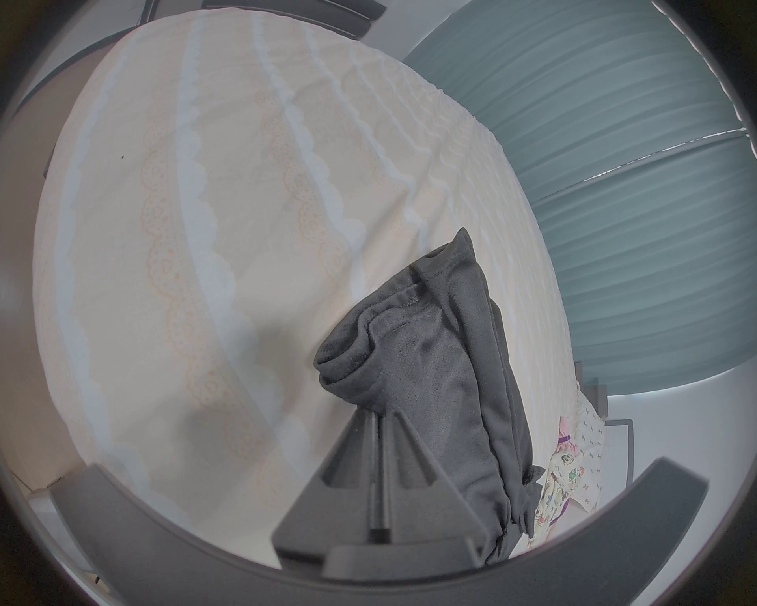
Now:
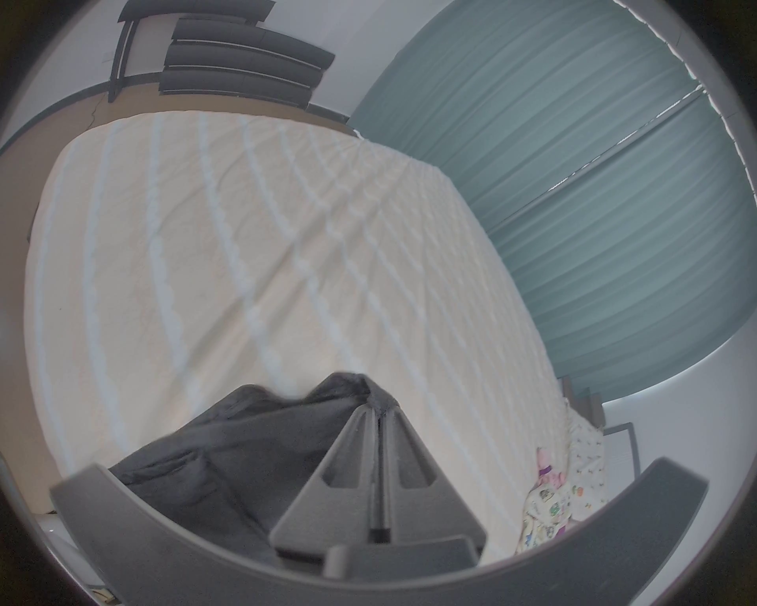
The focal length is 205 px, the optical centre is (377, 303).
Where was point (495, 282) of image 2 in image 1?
[541, 254]
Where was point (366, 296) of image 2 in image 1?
[479, 231]
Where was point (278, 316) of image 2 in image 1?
[430, 226]
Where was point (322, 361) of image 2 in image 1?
hidden
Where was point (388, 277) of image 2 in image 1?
[488, 220]
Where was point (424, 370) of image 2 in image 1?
[515, 313]
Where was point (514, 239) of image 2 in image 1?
[553, 218]
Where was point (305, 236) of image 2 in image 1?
[431, 159]
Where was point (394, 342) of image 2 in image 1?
[499, 280]
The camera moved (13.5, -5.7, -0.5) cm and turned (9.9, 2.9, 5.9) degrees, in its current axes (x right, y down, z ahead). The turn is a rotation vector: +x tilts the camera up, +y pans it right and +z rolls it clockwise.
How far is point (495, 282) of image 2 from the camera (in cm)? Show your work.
Same point in image 1: (541, 254)
Lens distortion: too large to triangulate
Estimated depth ≈ 71.9 cm
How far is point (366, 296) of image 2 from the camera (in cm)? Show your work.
Same point in image 1: (479, 231)
Lens distortion: too large to triangulate
Estimated depth ≈ 28.5 cm
